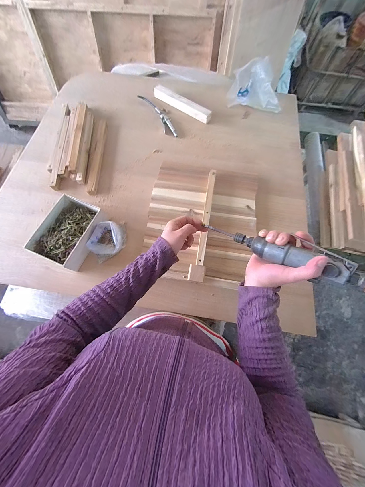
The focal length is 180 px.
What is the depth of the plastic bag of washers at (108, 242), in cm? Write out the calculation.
Edge pixels: (90, 252), (122, 225)
Physical size: about 12.4 cm
Size in pixels = sqrt((122 - 90)^2 + (252 - 225)^2) = 42 px
Distance from the camera = focal length * physical size / size in pixels = 180 * 12.4 / 42 = 53.1 cm
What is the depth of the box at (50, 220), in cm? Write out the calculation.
Edge pixels: (82, 201), (49, 261)
Physical size: about 20.9 cm
Size in pixels = sqrt((82 - 49)^2 + (261 - 201)^2) = 68 px
Distance from the camera = focal length * physical size / size in pixels = 180 * 20.9 / 68 = 55.3 cm
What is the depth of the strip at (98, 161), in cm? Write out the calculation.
Edge pixels: (102, 118), (90, 195)
Physical size: about 29.4 cm
Size in pixels = sqrt((102 - 90)^2 + (195 - 118)^2) = 78 px
Distance from the camera = focal length * physical size / size in pixels = 180 * 29.4 / 78 = 67.8 cm
